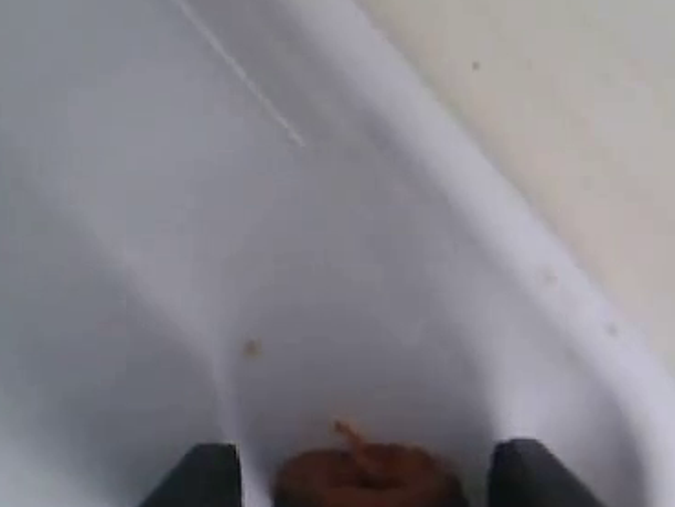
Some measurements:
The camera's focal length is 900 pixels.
Camera-to-point at [288, 218] range, in inches?
5.0 in

how far the point at [509, 154] from the point at [489, 273]
Give it in inches.
0.7 in

Check: the point at [509, 154] nearer than 8.6 in to camera?
Yep

Is the point at [489, 273] more than 10 in from where the picture was taken?
Nope

how far away is the point at [646, 37] from the camera in this shot
Give it in inches.
5.1 in

Checking: how far is the point at [646, 37] from the point at [288, 218], in inches?
2.3 in

How far does the point at [445, 161] lie from the point of view of this shot, in inches?
5.1 in

Along the viewing direction, how far away is the point at [639, 293], in inches?
5.3 in

